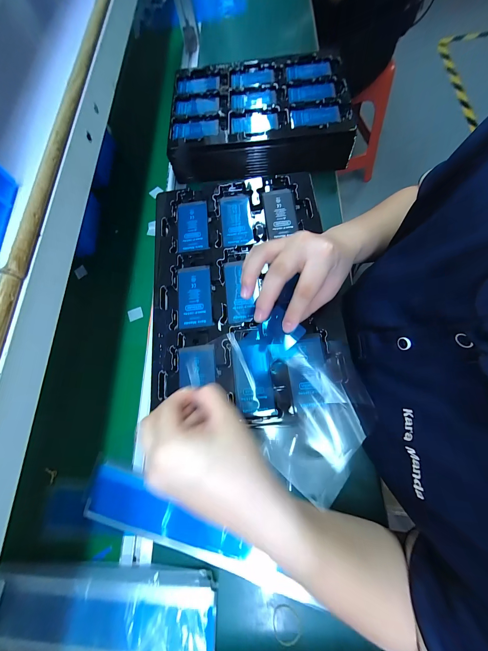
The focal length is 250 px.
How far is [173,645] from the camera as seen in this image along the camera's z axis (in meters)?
0.27

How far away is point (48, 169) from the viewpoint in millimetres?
236

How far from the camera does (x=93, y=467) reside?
0.37m

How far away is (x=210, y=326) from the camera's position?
305 mm

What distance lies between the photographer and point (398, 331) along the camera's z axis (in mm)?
236

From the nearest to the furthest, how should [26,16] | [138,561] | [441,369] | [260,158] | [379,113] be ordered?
[441,369] → [138,561] → [260,158] → [26,16] → [379,113]

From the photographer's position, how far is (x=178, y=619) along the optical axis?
0.912ft

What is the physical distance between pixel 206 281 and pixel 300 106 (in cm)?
39.0

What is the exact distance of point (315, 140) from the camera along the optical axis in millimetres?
425

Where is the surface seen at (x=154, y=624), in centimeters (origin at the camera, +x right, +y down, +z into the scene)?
(-9.8, 33.0, 27.8)

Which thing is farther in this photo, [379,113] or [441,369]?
[379,113]

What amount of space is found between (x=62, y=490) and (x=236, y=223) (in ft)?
1.48

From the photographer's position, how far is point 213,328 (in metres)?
0.30

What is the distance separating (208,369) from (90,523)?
0.892 ft

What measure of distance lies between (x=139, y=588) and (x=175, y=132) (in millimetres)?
684

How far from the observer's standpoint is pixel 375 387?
257mm

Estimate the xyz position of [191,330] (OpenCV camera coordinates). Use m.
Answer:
(-0.064, 0.006, 0.307)

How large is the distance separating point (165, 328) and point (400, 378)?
0.26 m

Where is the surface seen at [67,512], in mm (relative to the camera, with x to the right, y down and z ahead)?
(-243, 257, 347)

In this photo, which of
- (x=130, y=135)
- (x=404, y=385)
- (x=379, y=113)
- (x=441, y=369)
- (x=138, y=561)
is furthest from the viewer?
(x=379, y=113)

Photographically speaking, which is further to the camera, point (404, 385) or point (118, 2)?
point (118, 2)

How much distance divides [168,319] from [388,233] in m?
0.29

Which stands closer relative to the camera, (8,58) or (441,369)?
(441,369)
